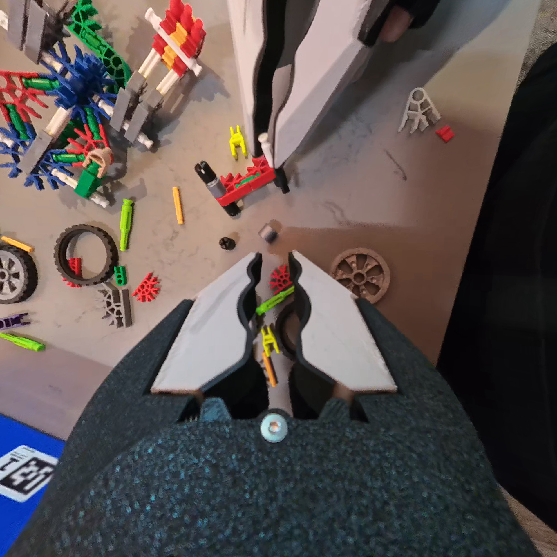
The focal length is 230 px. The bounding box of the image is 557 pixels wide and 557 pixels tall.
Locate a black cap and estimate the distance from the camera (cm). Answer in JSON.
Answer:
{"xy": [227, 242], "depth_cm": 15.6}

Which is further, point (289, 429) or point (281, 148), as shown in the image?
point (281, 148)

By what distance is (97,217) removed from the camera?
0.578ft

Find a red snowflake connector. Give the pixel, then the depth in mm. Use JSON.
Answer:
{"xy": [280, 278], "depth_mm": 161}

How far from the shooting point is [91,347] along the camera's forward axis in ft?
0.602

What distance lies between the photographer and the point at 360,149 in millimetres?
153

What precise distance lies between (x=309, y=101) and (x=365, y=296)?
112 millimetres

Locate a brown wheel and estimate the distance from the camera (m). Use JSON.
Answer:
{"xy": [358, 276], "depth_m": 0.156}

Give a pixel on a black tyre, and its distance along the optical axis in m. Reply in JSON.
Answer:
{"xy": [287, 331], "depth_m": 0.166}

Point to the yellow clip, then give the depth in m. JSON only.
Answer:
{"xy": [269, 340], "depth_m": 0.162}

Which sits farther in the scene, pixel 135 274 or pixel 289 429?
pixel 135 274

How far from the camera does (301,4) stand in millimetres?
115

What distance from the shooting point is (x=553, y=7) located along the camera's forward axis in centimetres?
28.2

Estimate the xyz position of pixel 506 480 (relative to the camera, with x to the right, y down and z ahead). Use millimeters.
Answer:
(129, 115, 133)

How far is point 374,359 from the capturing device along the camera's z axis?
71mm

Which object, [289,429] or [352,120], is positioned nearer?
[289,429]

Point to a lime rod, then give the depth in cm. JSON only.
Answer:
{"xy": [274, 301], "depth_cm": 16.1}

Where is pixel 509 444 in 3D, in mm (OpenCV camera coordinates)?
(123, 88, 124)

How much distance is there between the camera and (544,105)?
136 millimetres

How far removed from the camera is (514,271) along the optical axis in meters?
0.124

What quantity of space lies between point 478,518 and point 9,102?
0.252 meters

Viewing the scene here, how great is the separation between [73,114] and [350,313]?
7.80 inches

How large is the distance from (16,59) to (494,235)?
1.165 ft
